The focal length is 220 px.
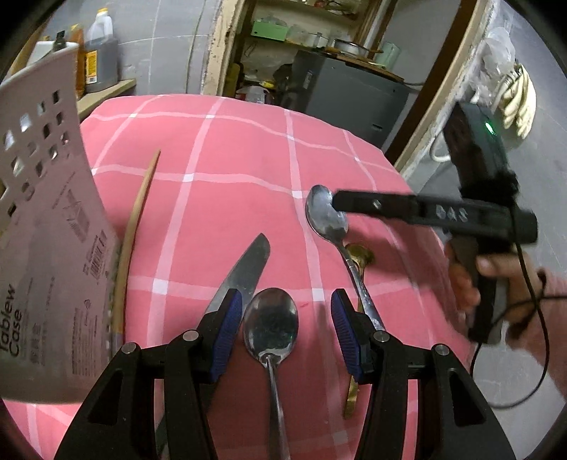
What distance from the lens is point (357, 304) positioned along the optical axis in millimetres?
151

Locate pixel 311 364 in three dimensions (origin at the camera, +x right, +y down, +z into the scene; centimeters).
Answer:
(1.6, 7.8, 11.7)

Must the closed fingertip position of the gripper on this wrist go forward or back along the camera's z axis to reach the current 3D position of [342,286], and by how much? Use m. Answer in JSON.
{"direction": "forward", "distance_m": 0.026}

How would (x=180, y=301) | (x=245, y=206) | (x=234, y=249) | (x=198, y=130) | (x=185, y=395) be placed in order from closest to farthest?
(x=185, y=395), (x=180, y=301), (x=234, y=249), (x=245, y=206), (x=198, y=130)

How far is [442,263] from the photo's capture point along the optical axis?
0.688 ft

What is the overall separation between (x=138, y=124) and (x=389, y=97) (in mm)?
1056

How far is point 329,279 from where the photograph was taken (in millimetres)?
158

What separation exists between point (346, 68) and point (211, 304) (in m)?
0.982

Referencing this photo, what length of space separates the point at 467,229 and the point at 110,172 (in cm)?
28.0

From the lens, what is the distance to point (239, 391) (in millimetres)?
96

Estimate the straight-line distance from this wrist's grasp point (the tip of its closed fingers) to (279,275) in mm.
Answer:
21

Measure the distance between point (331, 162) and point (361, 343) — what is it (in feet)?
0.755

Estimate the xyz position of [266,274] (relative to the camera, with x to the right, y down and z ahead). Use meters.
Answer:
(-0.012, 0.024, 0.147)

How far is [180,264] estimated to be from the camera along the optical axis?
131 millimetres

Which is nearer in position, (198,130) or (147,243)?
(147,243)

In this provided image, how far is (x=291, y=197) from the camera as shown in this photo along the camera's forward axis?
199 mm

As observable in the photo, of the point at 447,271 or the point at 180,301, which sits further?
the point at 447,271

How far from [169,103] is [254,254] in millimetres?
246

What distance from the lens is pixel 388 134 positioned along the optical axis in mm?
962

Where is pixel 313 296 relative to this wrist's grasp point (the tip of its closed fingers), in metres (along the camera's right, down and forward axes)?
(0.020, 0.005, 0.016)

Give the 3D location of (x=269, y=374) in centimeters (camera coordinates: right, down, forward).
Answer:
(-0.9, 7.8, 10.7)

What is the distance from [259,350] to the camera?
111mm

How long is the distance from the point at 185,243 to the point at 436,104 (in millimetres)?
825

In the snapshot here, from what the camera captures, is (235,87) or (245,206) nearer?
(245,206)

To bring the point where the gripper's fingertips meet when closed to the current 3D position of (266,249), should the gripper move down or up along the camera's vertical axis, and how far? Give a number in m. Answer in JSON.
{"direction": "up", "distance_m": 0.027}

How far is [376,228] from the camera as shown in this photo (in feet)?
0.682

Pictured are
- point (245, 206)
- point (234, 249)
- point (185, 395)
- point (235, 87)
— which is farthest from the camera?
point (235, 87)
